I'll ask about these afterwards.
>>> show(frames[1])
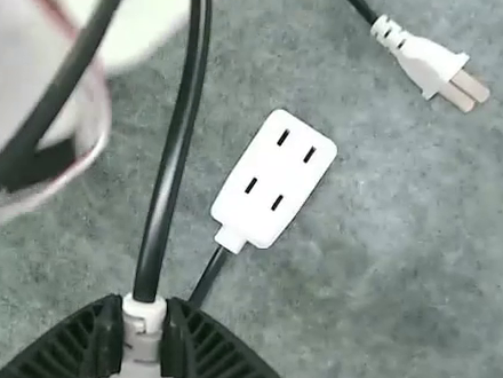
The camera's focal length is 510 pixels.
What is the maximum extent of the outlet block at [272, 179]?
About 5.7 cm

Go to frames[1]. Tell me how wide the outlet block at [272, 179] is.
About 3.0 cm

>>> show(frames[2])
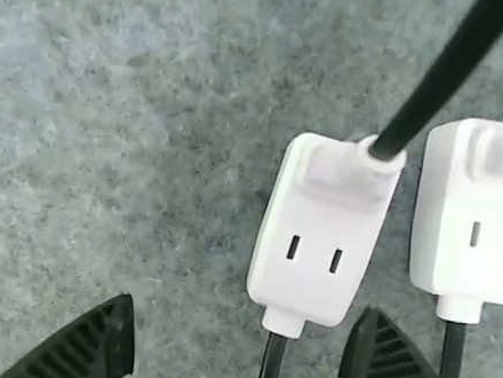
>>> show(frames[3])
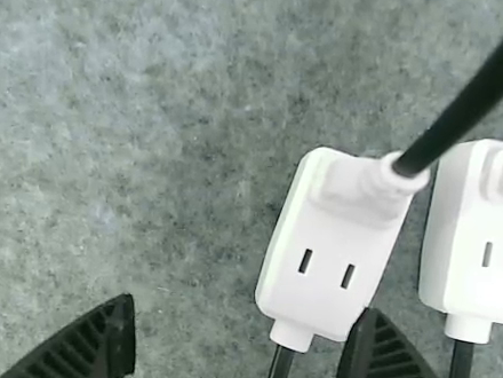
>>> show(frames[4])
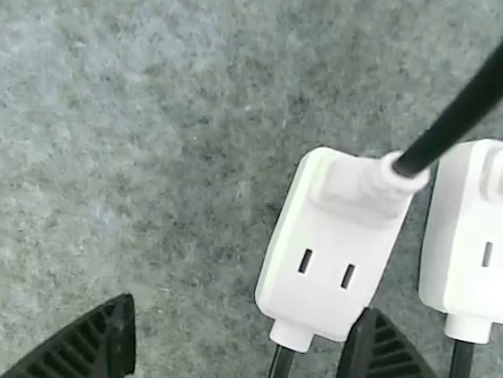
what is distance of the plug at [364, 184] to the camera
About 11.8 cm

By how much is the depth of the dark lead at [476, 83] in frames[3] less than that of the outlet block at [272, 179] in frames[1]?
12.6 cm

